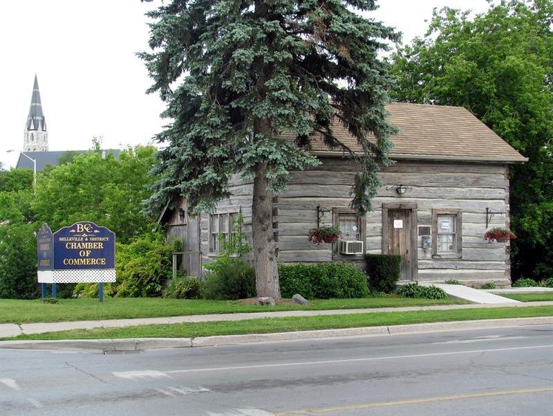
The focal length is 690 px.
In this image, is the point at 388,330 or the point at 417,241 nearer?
the point at 388,330

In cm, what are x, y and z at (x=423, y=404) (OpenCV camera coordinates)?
(157, 209, 737)

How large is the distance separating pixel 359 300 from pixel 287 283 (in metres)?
2.04

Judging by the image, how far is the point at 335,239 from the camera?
20062mm

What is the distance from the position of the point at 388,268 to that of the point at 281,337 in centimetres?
818

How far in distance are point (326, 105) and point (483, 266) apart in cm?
946

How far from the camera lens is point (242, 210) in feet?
70.6

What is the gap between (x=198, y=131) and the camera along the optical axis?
1633 centimetres

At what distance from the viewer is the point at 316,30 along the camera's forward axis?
16.1 meters

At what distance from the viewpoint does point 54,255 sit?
18781mm

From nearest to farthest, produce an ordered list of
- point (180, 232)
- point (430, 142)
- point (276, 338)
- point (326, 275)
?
point (276, 338)
point (326, 275)
point (430, 142)
point (180, 232)

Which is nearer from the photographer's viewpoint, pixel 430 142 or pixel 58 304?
pixel 58 304

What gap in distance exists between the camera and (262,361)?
1043cm

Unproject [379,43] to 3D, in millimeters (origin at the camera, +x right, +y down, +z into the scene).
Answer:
(2533, -4015, 16938)

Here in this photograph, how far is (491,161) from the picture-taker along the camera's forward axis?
22859 mm

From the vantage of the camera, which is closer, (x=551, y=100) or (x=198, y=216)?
(x=198, y=216)

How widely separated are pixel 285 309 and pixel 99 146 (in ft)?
89.0

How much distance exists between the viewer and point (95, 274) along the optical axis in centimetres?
1903

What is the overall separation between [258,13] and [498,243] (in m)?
11.7

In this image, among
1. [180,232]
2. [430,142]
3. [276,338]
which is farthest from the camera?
[180,232]

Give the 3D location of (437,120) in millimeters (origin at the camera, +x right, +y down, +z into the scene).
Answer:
(5858, -3175, 25188)

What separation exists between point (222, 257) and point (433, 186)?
23.9 ft

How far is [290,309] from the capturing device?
16344 millimetres
